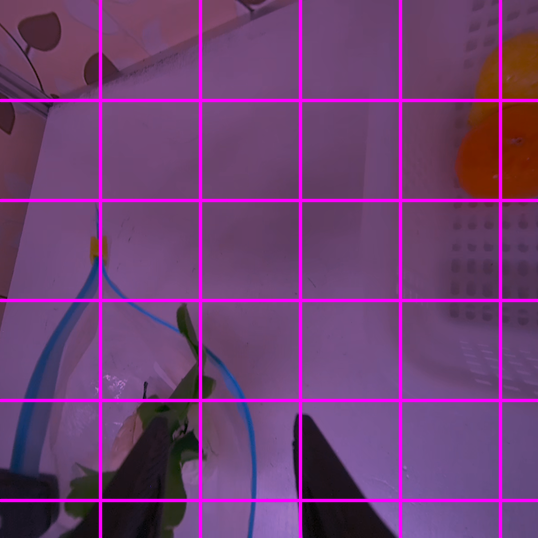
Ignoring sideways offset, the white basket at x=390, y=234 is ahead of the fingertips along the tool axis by 94 mm.
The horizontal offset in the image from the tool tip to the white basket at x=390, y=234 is 91 mm to the right.
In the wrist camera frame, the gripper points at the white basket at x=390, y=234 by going up.
